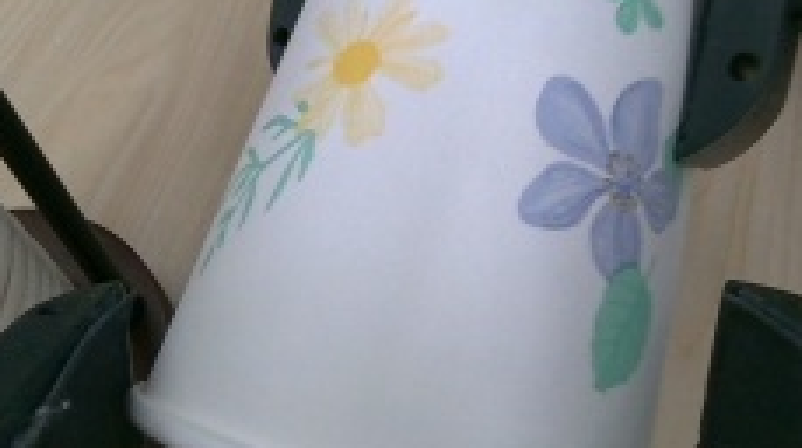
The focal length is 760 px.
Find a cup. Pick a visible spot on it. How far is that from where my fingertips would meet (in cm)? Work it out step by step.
Where the fingertips would meet: pixel (408, 327), depth ≈ 11.4 cm
Cup: pixel (443, 239), depth ≈ 7.4 cm
Ahead = object depth - fingertip depth = 7.4 - 11.4 = -4.0 cm
Right of the fingertips ≈ 0.0 cm
Down from the fingertips ≈ -1.1 cm
Distance = √(ahead² + right² + down²) = √((-4.0)² + 0.0² + (-1.1)²) = 4.1 cm
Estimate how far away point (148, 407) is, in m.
0.076
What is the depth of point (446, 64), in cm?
7.9
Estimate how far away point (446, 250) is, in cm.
7.4
